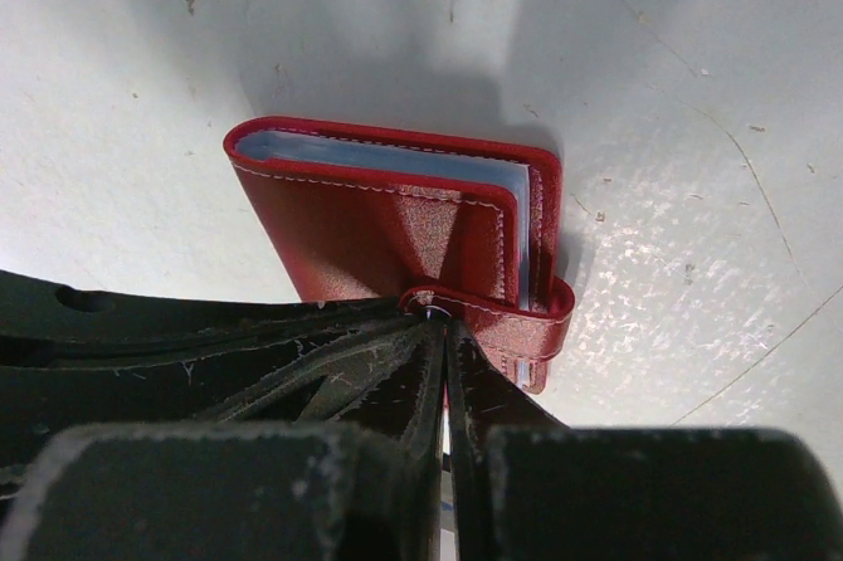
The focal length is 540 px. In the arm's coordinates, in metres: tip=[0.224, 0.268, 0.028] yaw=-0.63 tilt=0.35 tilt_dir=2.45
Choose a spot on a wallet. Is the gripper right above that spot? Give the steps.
Wallet: pixel (408, 214)
Going straight down, the gripper lands at: (466, 281)
Offset right in the picture ≈ -0.010 m
Offset up in the picture ≈ 0.039 m
Picture right, in the arm's axes = (cos(yaw), sin(yaw)) = (cos(-0.63), sin(-0.63)) = (0.808, -0.589)
Picture up, in the arm's axes = (-sin(yaw), cos(yaw)) = (0.589, 0.808)
Move = offset right × picture right + offset up × picture up = -0.010 × (0.808, -0.589) + 0.039 × (0.589, 0.808) = (0.015, 0.037) m
Goal = tip + move = (0.224, 0.268) + (0.015, 0.037) = (0.239, 0.305) m
Length of the move = √(0.015² + 0.037²) = 0.040 m
Lined up (within 0.02 m)? 0.040 ≥ 0.02, so no
